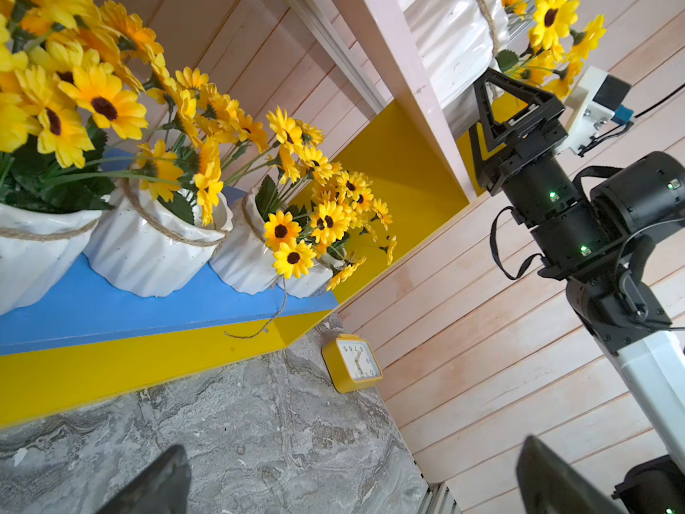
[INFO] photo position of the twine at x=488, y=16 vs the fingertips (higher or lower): higher
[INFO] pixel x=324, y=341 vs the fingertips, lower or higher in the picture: higher
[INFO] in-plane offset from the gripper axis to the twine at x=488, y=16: right by 10.7cm; up by 13.4cm
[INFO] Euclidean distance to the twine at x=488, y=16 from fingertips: 30.7cm
